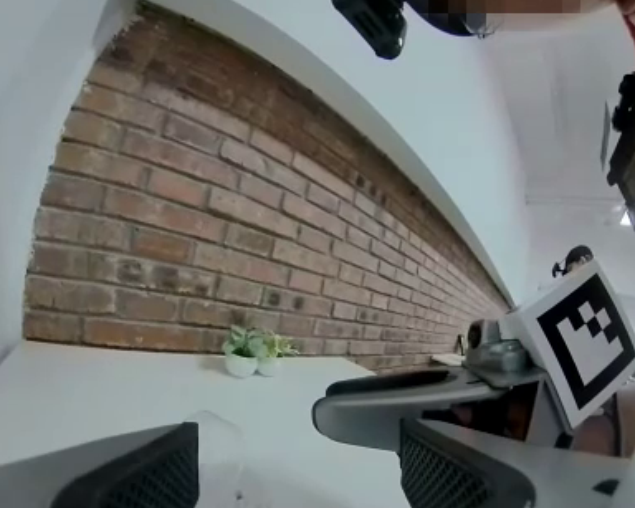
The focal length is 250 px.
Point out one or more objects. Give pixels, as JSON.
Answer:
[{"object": "clear lid", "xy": [204, 444]}]

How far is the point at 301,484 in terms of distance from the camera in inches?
7.68

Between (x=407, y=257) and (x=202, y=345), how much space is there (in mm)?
843

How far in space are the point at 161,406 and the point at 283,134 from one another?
0.62m

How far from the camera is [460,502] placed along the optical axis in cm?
4.1

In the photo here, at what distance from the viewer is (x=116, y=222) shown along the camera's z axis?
372 mm

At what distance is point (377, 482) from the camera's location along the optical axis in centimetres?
22.3

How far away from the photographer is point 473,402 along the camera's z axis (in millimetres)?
98

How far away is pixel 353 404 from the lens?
0.12 m

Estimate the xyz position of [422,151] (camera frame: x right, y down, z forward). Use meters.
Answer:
(0.329, -0.330, 0.761)

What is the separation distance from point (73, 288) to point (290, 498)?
1.525 ft

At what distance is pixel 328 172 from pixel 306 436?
2.101 feet

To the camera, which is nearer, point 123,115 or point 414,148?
point 123,115

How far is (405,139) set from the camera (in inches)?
27.34

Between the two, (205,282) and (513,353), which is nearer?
(513,353)

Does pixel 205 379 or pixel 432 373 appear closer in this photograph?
pixel 432 373

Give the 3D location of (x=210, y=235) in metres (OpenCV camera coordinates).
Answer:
(-0.218, -0.042, 0.493)

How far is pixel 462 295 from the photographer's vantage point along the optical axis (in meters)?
1.56
